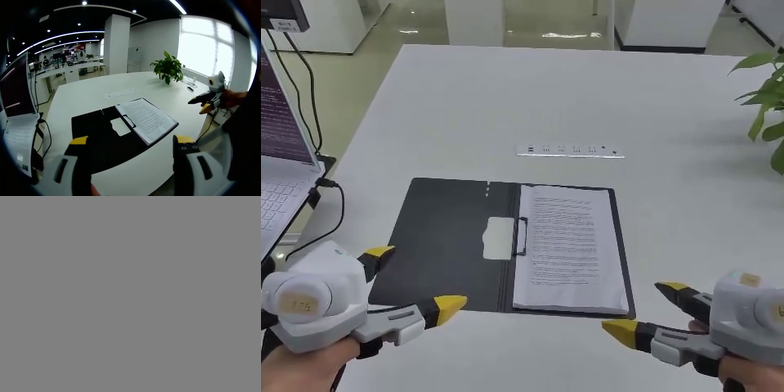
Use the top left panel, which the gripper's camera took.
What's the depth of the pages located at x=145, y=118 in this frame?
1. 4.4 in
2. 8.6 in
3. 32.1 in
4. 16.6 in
4
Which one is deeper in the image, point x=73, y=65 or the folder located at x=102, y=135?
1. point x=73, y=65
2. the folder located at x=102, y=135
1
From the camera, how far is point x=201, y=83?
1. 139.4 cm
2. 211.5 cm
1
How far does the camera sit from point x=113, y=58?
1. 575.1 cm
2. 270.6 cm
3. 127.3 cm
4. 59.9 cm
2
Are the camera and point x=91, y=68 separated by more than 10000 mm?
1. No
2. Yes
1
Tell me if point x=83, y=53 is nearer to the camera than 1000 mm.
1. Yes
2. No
2
